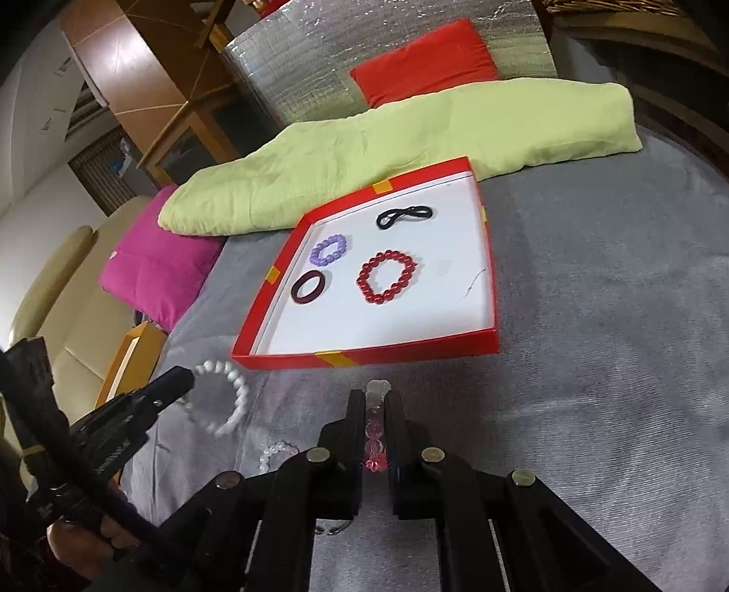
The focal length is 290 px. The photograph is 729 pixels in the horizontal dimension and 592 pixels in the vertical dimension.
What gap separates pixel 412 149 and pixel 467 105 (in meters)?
0.124

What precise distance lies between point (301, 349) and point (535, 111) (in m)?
0.419

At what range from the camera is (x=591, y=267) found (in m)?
0.190

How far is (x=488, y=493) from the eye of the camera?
2.51 inches

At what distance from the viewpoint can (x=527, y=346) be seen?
0.178m

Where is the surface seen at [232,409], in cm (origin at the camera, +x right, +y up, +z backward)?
(-14.4, -12.0, -27.7)

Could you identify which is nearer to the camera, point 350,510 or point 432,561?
point 350,510

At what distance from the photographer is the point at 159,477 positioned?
0.871 ft

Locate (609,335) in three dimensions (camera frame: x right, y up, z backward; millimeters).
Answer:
(169, -23, -150)

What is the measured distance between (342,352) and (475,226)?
0.182 meters

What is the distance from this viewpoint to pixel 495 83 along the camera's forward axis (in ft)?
1.125

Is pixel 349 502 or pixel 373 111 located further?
pixel 373 111

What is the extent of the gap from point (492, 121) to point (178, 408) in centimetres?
58.9

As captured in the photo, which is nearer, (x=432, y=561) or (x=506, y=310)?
(x=432, y=561)

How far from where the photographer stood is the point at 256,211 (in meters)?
0.464

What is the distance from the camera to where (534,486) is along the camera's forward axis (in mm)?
58

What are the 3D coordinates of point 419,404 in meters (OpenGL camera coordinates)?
(0.038, -0.074, -0.190)

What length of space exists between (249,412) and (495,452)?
230mm

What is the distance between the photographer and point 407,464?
73 millimetres

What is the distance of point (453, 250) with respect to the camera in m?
0.270

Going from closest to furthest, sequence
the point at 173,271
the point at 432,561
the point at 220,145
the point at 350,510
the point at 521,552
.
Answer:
the point at 521,552
the point at 350,510
the point at 432,561
the point at 173,271
the point at 220,145

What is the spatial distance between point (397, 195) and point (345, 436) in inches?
14.11

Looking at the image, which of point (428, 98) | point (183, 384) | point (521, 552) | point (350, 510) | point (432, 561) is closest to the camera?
point (521, 552)
